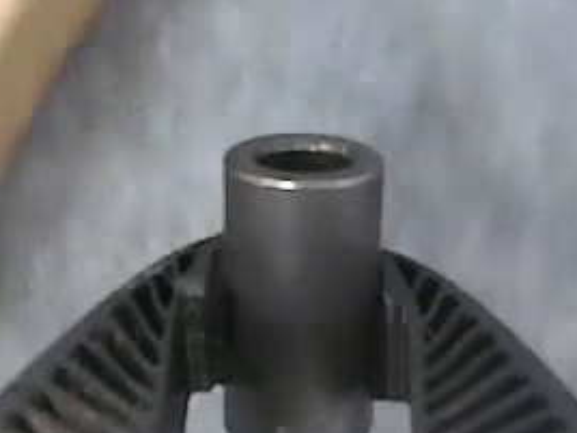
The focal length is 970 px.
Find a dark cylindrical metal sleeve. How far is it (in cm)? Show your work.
Location: (302, 229)
Edge pixels: (226, 296), (379, 300)
Size in the image = √((379 − 226)² + (300 − 296)²) = 153 px
Physical size ≈ 1.8 cm
Depth = focal length × physical size / size in the image = 970 × 1.8 / 153 = 11.4 cm
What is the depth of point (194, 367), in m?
0.111
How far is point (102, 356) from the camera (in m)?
0.101
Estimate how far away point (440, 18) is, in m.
0.162
